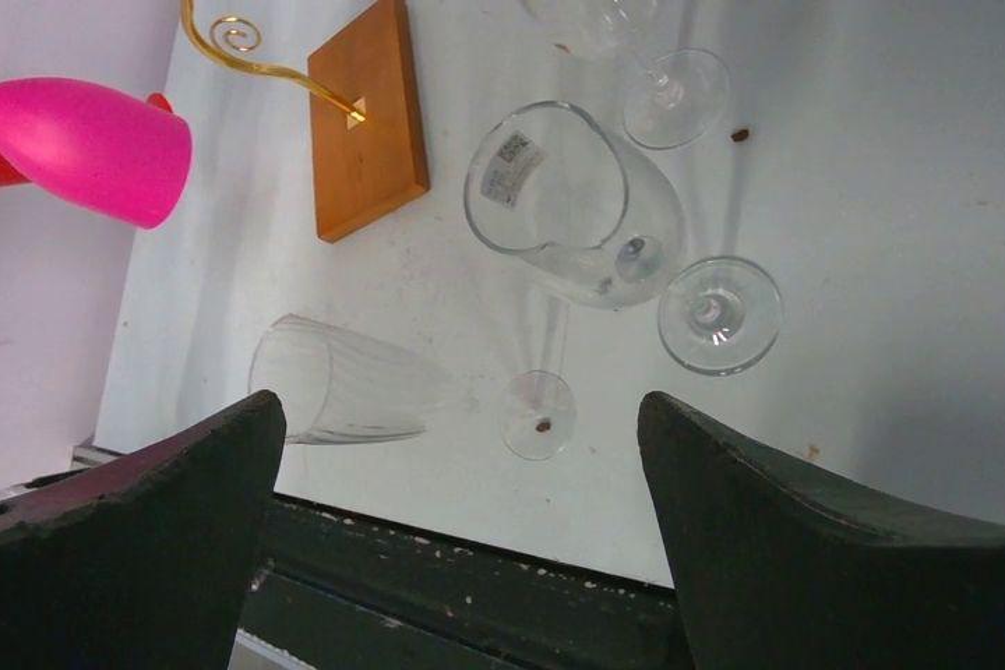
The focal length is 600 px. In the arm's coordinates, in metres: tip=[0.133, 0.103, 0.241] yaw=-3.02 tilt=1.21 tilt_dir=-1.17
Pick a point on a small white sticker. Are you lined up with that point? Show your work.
Small white sticker: at (519, 154)
Where the gripper would land, going straight down: (717, 446)
Offset right in the picture ≈ 0.000 m
Offset up in the picture ≈ 0.086 m
Picture right, in the arm's axes = (cos(yaw), sin(yaw)) = (cos(-3.02), sin(-3.02)) = (-0.993, -0.121)
Picture up, in the arm's axes = (-sin(yaw), cos(yaw)) = (0.121, -0.993)
Move = offset right × picture right + offset up × picture up = 0.000 × (-0.993, -0.121) + 0.086 × (0.121, -0.993) = (0.010, -0.085) m
Target = tip + move = (0.133, 0.103) + (0.010, -0.085) = (0.143, 0.018) m
Distance to move = √(0.010² + (-0.085)²) = 0.086 m
Lined up (within 0.02 m)? 0.086 ≥ 0.02, so no
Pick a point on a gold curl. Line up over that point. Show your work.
Gold curl: at (211, 48)
Where the gripper would land, going straight down: (717, 446)
Offset right in the picture ≈ -0.300 m
Offset up in the picture ≈ 0.310 m
Picture right, in the arm's axes = (cos(yaw), sin(yaw)) = (cos(-3.02), sin(-3.02)) = (-0.993, -0.121)
Picture up, in the arm's axes = (-sin(yaw), cos(yaw)) = (0.121, -0.993)
Move = offset right × picture right + offset up × picture up = -0.300 × (-0.993, -0.121) + 0.310 × (0.121, -0.993) = (0.335, -0.272) m
Target = tip + move = (0.133, 0.103) + (0.335, -0.272) = (0.468, -0.169) m
Distance to move = √(0.335² + (-0.272)²) = 0.432 m
Lined up already (within 0.02 m)? 0.432 ≥ 0.02, so no
